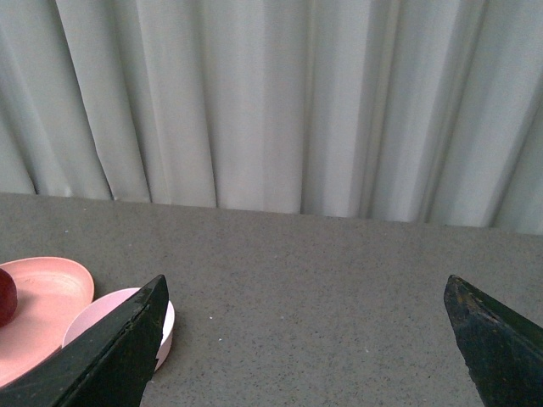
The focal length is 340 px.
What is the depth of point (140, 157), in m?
0.668
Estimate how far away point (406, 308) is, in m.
0.465
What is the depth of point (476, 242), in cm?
59.0
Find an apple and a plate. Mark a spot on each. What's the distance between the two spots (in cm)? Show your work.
Apple: at (5, 297), depth ≈ 43.7 cm
Plate: at (42, 297), depth ≈ 48.3 cm
Gap in the image plane ≈ 2.1 cm
Depth gap = 48.3 - 43.7 = 4.6 cm
Distance = √(gap in the image plane² + depth gap²) = √(2.1² + 4.6²) = 5.1 cm
